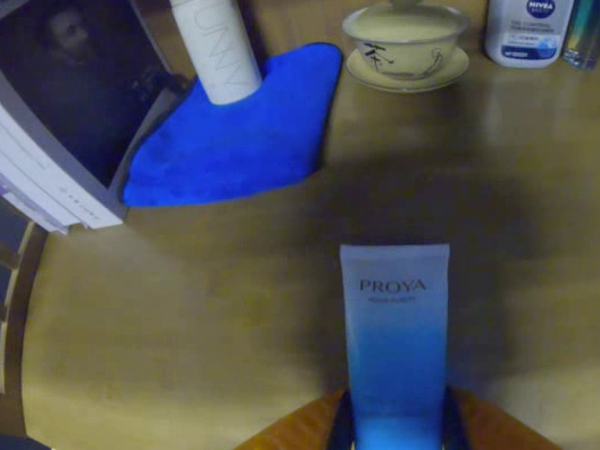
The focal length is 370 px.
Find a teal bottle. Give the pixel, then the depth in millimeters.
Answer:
[596,8], 164 millimeters

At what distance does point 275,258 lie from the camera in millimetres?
184

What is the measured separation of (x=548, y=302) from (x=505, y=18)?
225mm

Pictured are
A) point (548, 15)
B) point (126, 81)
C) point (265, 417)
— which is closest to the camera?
point (265, 417)

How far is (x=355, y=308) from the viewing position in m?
0.113

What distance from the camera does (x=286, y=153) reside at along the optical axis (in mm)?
204

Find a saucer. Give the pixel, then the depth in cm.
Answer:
[409,85], 22.2 cm

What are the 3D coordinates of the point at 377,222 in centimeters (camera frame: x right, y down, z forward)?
(3.9, -0.2, 18.1)

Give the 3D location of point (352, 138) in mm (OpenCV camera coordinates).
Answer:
(31, -62, 221)

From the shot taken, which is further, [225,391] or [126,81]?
[126,81]

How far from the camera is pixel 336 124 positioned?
23.3 cm

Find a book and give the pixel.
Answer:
(33,80)

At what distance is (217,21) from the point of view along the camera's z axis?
208 millimetres

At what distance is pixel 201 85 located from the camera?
285 millimetres

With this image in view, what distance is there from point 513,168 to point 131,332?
0.790 feet

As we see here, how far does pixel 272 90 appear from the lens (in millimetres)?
250

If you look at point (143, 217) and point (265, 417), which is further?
point (143, 217)

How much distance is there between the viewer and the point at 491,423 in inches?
3.48

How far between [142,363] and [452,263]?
6.77 inches

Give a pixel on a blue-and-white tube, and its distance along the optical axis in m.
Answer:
(394, 352), 0.107 m

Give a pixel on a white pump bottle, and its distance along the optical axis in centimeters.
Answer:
(214, 24), 20.9 centimeters

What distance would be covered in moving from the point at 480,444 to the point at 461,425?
0.045 feet

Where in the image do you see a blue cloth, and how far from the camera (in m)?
(238,136), 0.223 m
